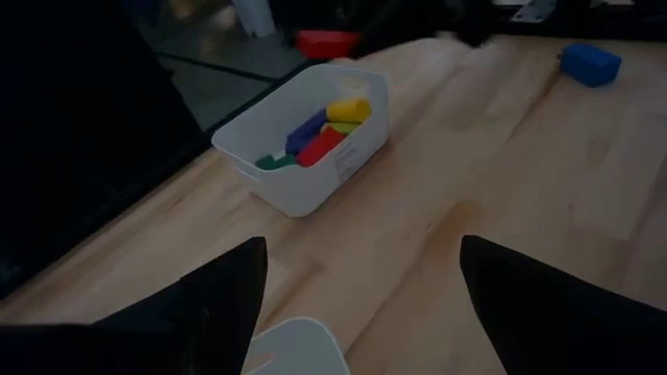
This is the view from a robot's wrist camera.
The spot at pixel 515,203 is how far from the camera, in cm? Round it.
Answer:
Approx. 33 centimetres
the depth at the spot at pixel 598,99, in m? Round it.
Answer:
Approx. 0.40 metres
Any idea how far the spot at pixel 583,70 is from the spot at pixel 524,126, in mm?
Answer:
Approx. 115 millimetres
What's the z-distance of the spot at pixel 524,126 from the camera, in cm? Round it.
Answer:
Approx. 40 centimetres
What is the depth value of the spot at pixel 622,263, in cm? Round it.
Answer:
Approx. 26 centimetres
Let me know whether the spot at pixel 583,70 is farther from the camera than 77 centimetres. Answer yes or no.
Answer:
No
